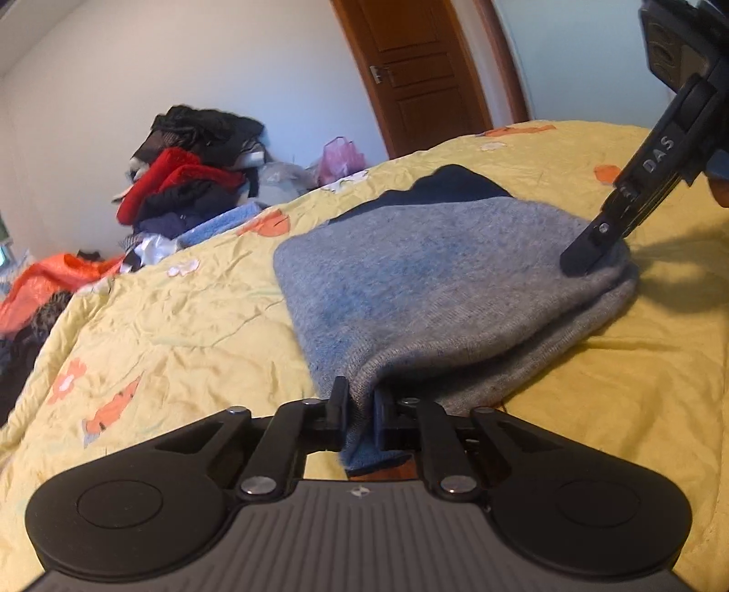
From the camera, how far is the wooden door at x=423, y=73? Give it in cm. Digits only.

197.0

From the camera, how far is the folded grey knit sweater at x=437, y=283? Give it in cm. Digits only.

17.8

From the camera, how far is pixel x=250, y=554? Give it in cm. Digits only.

4.1

